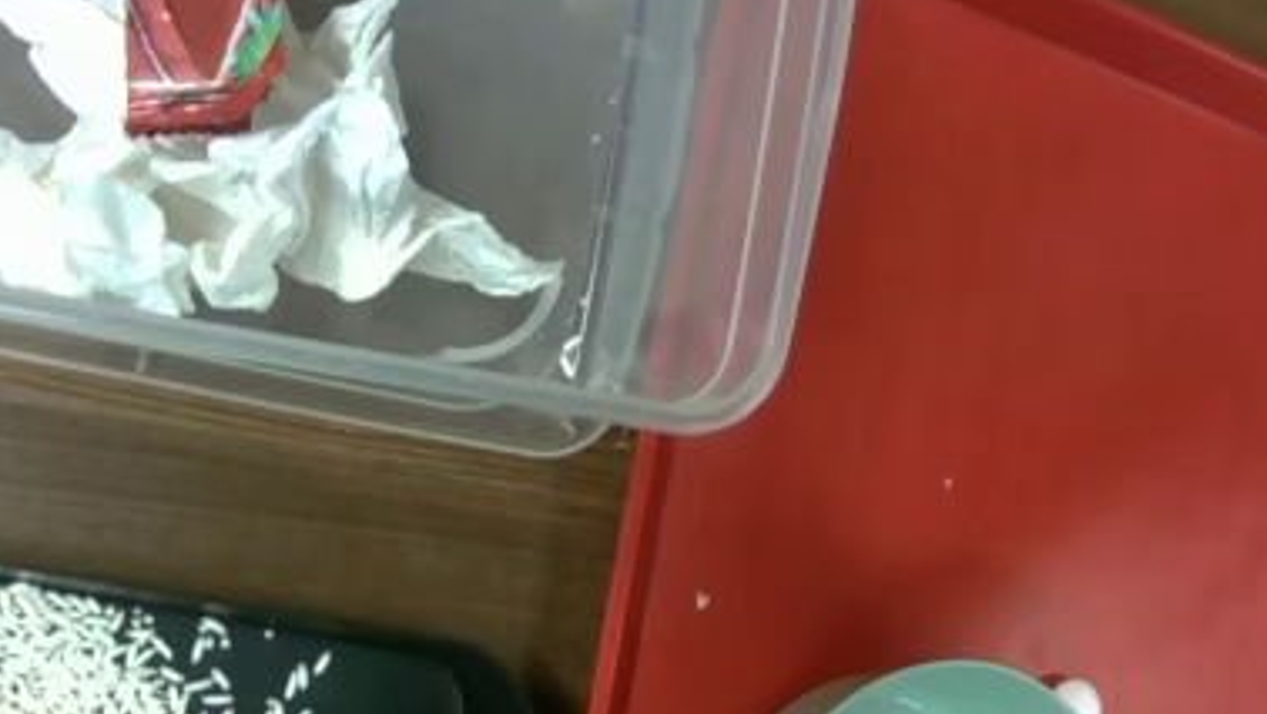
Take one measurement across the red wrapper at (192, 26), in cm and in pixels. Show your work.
True size ≈ 3.0 cm
Edges: (129, 26), (283, 26)
Size in the image = 283 - 129 = 154 px
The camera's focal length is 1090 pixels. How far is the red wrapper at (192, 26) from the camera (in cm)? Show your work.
Depth = focal length · true size / size in the image = 1090 · 3.0 / 154 = 21.2 cm
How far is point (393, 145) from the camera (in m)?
0.221
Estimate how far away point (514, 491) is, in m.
0.290
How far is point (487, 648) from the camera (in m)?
0.289
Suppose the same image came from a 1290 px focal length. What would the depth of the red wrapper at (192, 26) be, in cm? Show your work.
Depth = focal length · true size / size in the image = 1290 · 3.0 / 154 = 25.1 cm
